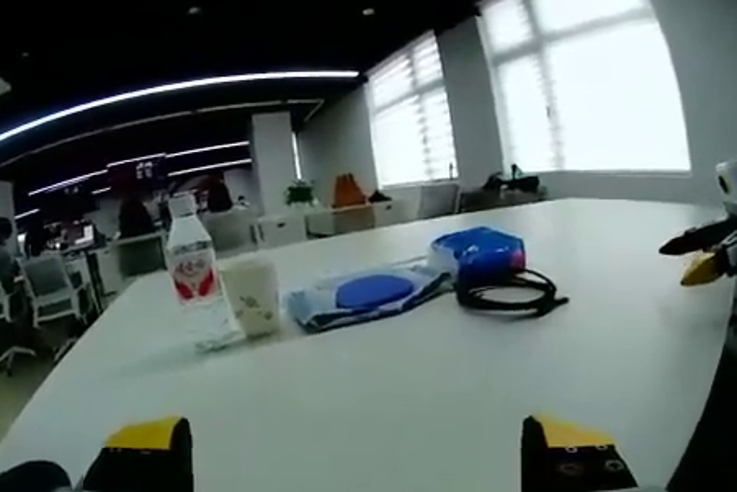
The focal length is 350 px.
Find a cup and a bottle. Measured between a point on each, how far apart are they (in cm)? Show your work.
Cup: pixel (249, 278), depth: about 38.5 cm
Bottle: pixel (209, 319), depth: about 36.6 cm
Offset across the image: about 6.4 cm
Depth offset = 38.5 - 36.6 = 1.9 cm
Distance = sqrt(offset across the image^2 + depth offset^2) = sqrt(6.4^2 + 1.9^2) = 6.7 cm
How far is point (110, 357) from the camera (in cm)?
36.4
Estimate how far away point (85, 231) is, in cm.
267.1
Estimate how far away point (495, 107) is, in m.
2.878
